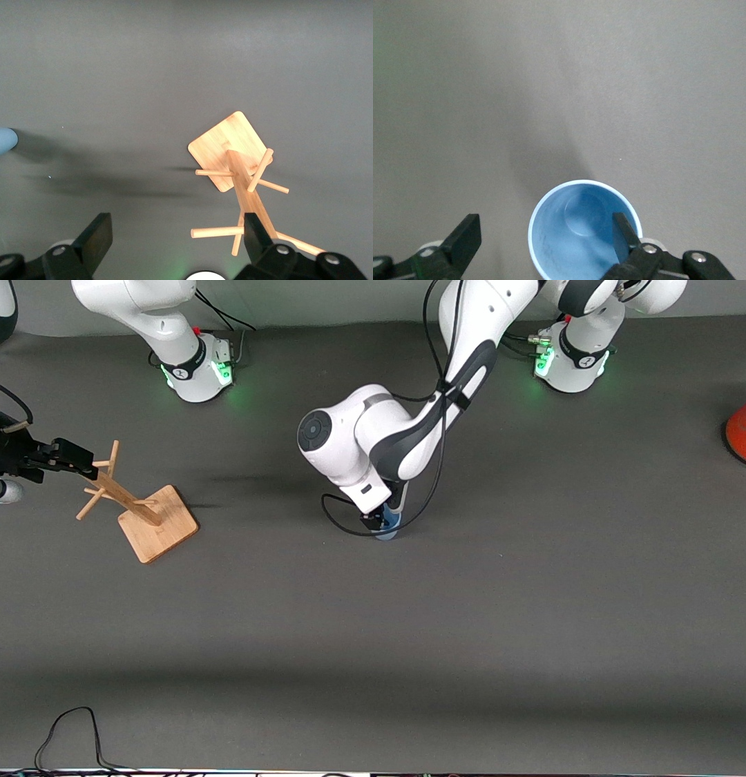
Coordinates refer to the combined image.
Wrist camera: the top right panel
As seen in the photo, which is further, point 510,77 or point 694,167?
point 510,77

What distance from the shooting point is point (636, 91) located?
10.90 inches

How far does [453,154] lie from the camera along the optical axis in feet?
0.942

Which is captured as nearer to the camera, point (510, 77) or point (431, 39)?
point (510, 77)

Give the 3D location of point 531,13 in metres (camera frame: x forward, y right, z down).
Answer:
(0.308, -0.041, -0.177)

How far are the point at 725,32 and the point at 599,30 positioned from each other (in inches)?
6.10

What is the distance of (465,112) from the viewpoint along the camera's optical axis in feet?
0.966

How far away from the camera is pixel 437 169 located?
0.286 meters

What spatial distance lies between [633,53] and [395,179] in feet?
1.129

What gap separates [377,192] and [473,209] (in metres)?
0.132

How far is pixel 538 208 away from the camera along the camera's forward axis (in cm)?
17.4

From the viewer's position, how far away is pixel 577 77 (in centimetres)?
28.7

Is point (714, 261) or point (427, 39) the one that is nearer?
point (714, 261)

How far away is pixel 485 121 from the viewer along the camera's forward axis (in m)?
0.290

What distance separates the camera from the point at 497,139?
0.285 m

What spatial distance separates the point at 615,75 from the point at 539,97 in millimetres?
99

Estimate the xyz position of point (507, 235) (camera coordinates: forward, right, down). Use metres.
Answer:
(0.265, -0.064, 0.109)
